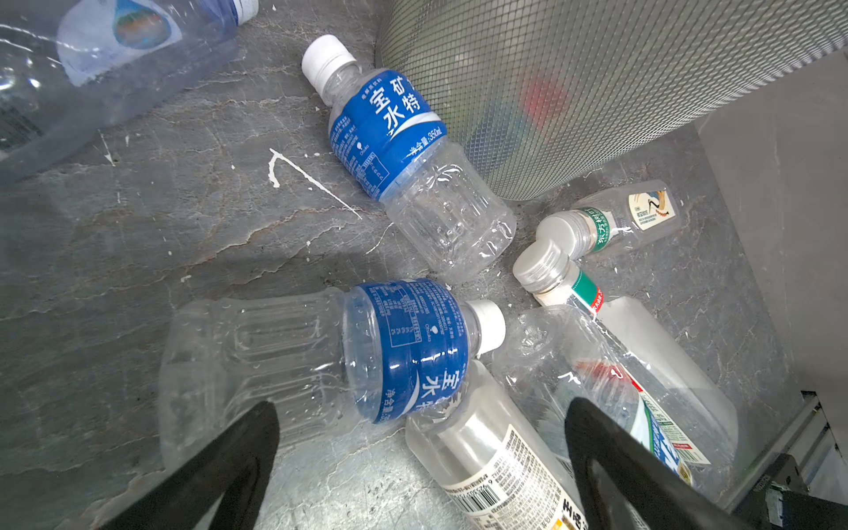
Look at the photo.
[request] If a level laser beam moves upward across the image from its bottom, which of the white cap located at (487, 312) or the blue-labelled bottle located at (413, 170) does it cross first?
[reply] the white cap
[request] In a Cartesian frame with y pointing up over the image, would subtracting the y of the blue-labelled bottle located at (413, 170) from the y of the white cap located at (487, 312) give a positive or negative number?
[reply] negative
